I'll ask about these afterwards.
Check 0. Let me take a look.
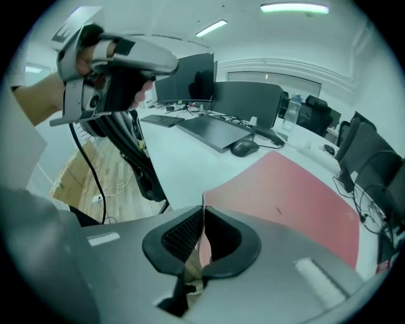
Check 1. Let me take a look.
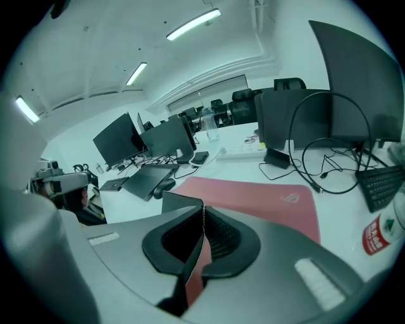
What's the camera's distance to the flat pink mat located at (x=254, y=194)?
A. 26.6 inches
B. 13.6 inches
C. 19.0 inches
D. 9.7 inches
D
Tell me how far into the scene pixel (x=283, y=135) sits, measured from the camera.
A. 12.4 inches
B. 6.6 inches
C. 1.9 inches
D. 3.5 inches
A
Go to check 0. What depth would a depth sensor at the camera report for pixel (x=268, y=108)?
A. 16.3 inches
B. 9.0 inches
A
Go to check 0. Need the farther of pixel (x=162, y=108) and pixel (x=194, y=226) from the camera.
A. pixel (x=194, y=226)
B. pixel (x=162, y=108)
B
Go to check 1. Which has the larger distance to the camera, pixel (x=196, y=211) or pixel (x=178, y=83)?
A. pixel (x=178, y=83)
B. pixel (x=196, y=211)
A
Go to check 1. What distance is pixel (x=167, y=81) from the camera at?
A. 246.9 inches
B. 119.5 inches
B
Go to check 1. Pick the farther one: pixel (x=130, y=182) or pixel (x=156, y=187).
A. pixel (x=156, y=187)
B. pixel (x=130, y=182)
B
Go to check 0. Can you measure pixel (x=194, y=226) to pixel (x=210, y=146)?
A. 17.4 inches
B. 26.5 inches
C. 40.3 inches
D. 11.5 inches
D
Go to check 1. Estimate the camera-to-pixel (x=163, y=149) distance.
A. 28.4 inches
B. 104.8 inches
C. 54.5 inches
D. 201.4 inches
A
